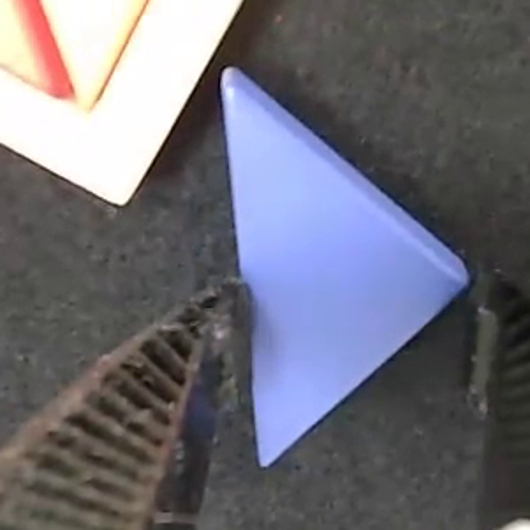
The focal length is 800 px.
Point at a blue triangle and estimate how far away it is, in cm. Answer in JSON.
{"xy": [344, 275], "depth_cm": 11.8}
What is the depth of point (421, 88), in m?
0.12
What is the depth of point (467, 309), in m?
0.12
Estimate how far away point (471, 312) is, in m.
0.12
